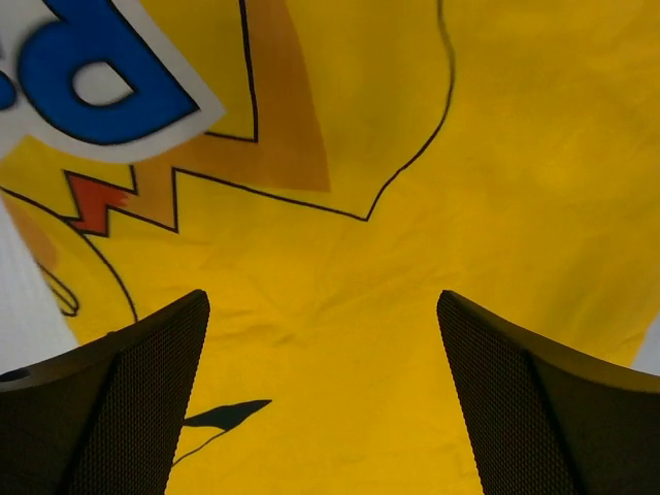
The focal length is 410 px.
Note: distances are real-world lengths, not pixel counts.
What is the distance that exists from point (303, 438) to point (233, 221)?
0.559 ft

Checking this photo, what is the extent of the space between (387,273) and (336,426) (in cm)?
12.4

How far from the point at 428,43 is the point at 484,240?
113 millimetres

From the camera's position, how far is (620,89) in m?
0.207

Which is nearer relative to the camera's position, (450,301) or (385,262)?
(450,301)

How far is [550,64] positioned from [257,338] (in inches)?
7.95

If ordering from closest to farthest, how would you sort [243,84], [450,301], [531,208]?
[450,301]
[243,84]
[531,208]

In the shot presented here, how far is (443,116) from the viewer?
18.9 cm

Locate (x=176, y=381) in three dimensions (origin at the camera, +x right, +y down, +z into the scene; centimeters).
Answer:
(-4.4, 3.8, 11.6)

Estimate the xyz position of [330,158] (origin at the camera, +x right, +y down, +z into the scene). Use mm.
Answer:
(0, -42, 184)

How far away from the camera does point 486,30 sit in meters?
0.175

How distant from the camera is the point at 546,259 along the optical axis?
0.835 feet

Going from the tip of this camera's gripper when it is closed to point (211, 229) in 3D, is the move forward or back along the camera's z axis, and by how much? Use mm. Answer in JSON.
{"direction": "forward", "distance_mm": 36}

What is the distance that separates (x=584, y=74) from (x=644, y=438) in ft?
0.653

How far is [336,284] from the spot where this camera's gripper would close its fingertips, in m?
0.070

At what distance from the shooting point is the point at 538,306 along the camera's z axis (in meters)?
0.277

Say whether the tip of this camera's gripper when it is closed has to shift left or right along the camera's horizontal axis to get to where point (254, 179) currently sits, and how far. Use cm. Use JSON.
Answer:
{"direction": "left", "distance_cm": 3.1}

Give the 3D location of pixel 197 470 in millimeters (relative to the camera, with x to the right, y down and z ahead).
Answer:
(-87, 144, 261)

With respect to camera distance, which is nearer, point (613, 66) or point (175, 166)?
point (175, 166)

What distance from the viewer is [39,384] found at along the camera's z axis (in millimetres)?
66

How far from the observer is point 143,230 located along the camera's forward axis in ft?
0.579

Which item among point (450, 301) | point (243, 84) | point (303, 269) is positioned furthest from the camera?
point (303, 269)

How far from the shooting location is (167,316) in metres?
0.115

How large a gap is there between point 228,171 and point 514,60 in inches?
5.49

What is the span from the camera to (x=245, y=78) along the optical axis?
0.159m

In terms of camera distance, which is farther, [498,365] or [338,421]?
[338,421]

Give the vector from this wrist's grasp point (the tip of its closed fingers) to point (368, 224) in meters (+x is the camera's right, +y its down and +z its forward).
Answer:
(0.022, -0.031, 0.057)
